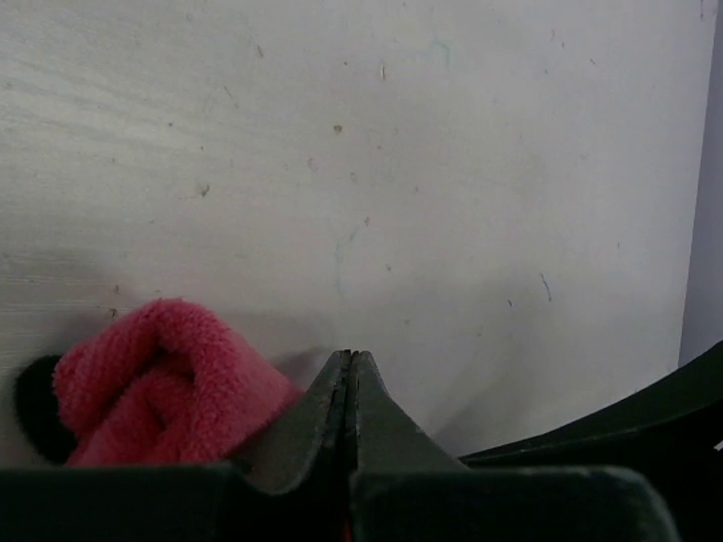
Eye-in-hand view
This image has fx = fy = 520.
Question: How much distance separates the camera from the spot at pixel (440, 178)?
A. 0.20 m
B. 0.10 m
Answer: A

Question: What's the as-the-crow-flies distance from the spot at pixel (441, 144) to the spot at pixel (714, 311)?
A. 0.32 m
B. 0.62 m
Answer: B

Question: is the spot at pixel (441, 144) further away than 0.3 m from cam
A. No
B. Yes
Answer: A

Question: Let me know the depth of the spot at pixel (714, 311).
A. 1.29 m
B. 0.65 m
Answer: B

Question: In terms of depth, which comes first from the camera: the spot at pixel (501, 342) or the spot at pixel (209, 272)?
A. the spot at pixel (209, 272)
B. the spot at pixel (501, 342)
Answer: A

Question: how far away is the spot at pixel (719, 380) from the camera in this shot
A. 0.16 m
B. 0.07 m
Answer: A

Question: I need to know: is the spot at pixel (281, 19) over 0.07 m from the camera?
A. No
B. Yes
Answer: B

